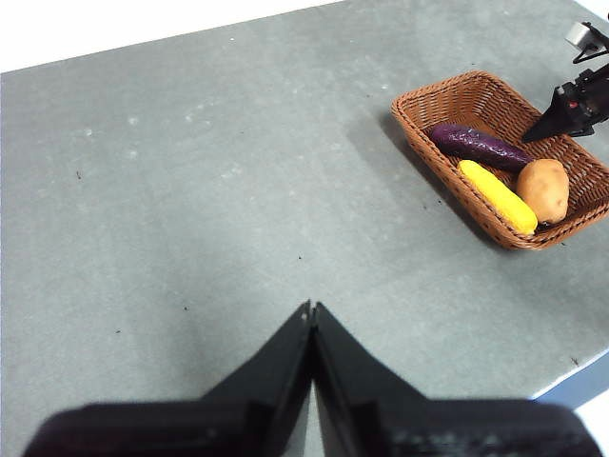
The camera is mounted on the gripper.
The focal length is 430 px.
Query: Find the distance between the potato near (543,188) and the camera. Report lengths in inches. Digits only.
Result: 20.9
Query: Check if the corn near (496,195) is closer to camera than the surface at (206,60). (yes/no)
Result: Yes
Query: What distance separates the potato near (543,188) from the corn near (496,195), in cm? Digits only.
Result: 5.8
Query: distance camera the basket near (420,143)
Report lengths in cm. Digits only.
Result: 56.8
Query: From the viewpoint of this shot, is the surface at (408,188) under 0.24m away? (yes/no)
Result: No
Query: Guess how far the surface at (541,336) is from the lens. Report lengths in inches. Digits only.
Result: 19.2
